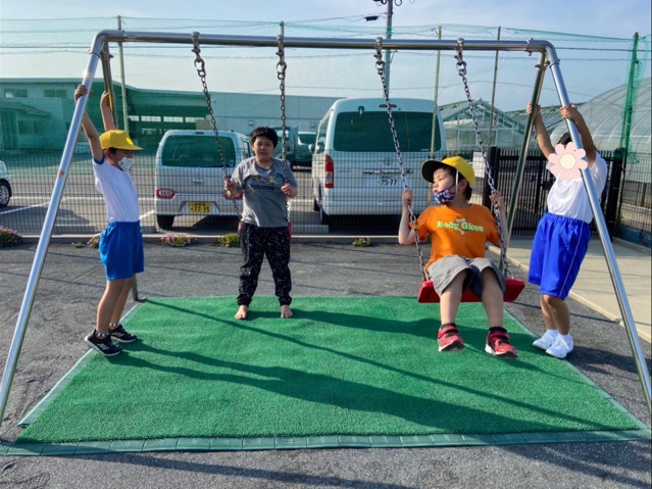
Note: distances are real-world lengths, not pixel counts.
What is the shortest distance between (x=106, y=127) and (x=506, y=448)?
3470mm

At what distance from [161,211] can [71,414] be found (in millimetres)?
5222

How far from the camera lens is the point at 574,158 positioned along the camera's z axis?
2808 mm

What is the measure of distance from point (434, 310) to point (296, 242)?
3.34 meters

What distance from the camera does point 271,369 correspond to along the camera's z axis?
343 centimetres

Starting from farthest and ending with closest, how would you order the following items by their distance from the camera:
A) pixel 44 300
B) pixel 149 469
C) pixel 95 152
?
1. pixel 44 300
2. pixel 95 152
3. pixel 149 469

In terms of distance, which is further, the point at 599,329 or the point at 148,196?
the point at 148,196

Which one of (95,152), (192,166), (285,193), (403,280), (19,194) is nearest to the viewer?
(95,152)

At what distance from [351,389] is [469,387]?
30.8 inches

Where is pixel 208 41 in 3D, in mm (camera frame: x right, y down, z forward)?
(-814, -1409, 3355)

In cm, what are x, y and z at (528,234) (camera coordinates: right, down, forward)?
(339, -17, 813)

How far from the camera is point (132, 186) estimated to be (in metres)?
3.50

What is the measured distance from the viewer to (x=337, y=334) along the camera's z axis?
4.05 meters

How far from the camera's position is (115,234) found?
11.2 feet

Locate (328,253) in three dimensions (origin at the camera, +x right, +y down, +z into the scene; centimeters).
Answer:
(3, 13, 696)

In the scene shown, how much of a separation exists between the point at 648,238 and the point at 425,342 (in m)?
5.49

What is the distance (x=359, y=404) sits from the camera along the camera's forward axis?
9.77 ft

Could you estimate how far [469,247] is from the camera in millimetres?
3222

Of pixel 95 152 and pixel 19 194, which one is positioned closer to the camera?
pixel 95 152

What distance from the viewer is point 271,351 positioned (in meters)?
3.71

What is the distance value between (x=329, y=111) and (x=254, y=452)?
6.40 metres

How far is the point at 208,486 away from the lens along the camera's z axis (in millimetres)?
2310

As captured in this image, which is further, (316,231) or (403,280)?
(316,231)
